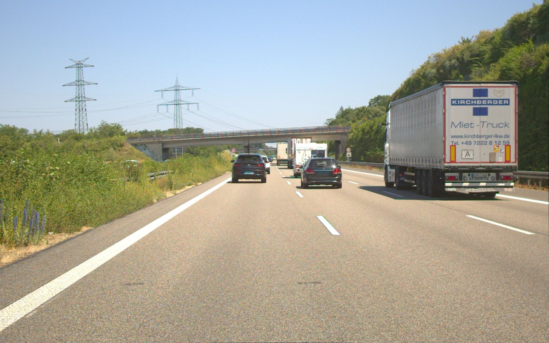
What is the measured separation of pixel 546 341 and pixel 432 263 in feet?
19.8

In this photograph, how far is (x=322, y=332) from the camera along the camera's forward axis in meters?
8.62

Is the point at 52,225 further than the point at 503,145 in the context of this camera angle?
No

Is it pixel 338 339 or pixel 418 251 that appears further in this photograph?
pixel 418 251

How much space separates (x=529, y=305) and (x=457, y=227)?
11025mm

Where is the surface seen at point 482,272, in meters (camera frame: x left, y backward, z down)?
(-2.77, -12.93, 1.37)

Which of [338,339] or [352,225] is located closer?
[338,339]

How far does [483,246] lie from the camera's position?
16.9 metres

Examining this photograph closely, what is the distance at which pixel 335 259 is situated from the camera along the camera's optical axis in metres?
14.7

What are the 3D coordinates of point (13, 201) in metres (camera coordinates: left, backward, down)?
(4.65, -17.58, 0.60)

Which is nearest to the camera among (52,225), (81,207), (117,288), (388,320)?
(388,320)

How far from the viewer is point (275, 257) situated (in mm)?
14822

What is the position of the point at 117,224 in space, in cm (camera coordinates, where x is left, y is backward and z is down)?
(343, -2157, 124)

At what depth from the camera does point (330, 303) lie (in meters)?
10.2

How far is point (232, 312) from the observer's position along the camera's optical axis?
9.53 meters

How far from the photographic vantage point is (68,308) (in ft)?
32.3

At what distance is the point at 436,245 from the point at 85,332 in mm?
9551

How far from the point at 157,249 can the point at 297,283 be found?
4673mm

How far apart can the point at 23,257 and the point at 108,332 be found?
22.3 feet

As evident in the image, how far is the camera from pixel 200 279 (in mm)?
12147

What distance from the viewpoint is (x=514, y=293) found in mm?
11037

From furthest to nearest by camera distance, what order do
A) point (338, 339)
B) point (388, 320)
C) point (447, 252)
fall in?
1. point (447, 252)
2. point (388, 320)
3. point (338, 339)

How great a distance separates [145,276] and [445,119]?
77.6 ft
